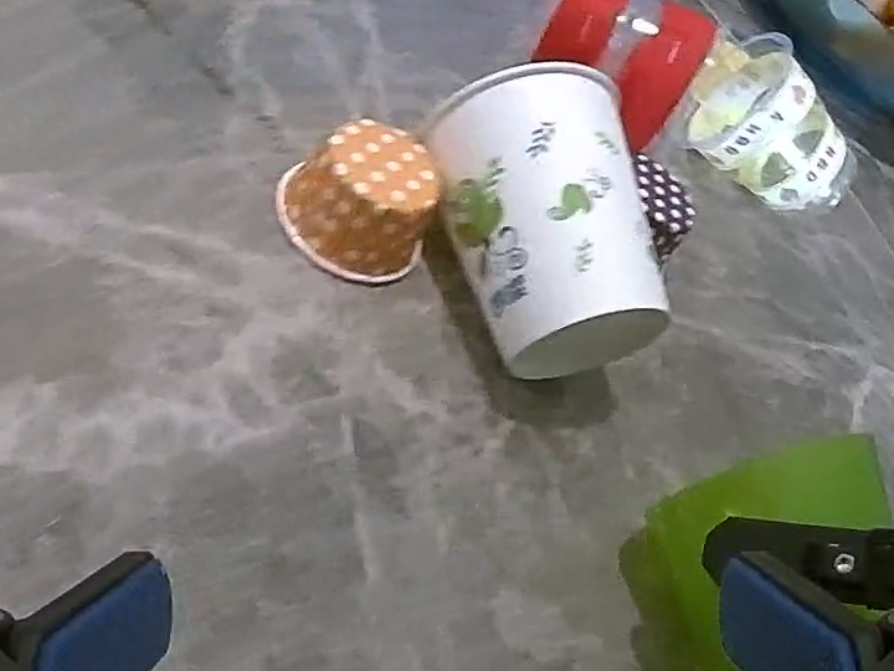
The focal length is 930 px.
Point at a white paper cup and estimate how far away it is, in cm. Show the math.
Location: (543, 214)
Endpoints: (508, 70), (585, 370)
Apparent size = √((585 - 508)² + (370 - 70)²) = 310 px
True size ≈ 9.5 cm
Distance from the camera = focal length × true size / apparent size = 930 × 9.5 / 310 = 28.5 cm
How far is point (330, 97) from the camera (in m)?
0.33
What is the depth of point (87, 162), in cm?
25.2
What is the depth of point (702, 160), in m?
0.45
